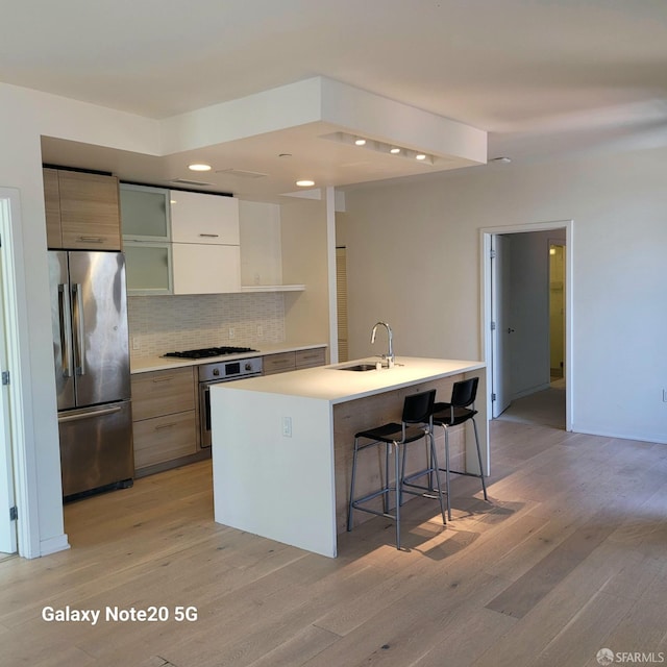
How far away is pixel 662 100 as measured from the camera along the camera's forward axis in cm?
411

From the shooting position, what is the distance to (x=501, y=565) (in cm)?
336

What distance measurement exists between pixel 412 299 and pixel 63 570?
15.8 feet

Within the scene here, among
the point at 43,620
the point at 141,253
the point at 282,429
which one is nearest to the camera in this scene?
the point at 43,620

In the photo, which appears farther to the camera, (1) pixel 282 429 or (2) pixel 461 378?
(2) pixel 461 378

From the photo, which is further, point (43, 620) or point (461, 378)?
point (461, 378)

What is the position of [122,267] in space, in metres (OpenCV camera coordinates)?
(-1.55, -0.49, 4.67)

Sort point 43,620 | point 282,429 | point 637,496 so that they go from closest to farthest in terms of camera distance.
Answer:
1. point 43,620
2. point 282,429
3. point 637,496

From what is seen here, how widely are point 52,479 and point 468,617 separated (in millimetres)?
2433

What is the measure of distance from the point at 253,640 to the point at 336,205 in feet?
19.3

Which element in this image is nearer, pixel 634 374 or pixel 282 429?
pixel 282 429

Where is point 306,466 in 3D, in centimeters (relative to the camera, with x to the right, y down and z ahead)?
(-15, 74, 357)

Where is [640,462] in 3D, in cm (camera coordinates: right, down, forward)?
(249, 105, 518)

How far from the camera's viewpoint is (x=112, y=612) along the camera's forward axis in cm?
297

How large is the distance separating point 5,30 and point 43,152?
4.61ft

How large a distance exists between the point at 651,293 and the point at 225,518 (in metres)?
4.16

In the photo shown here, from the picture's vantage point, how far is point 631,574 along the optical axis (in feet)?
10.5

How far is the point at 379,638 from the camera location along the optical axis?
8.84ft

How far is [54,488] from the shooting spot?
371cm

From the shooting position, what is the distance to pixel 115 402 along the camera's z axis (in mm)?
4664

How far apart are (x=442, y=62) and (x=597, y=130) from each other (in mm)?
2171

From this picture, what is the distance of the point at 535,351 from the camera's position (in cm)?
847

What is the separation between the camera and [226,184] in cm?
544
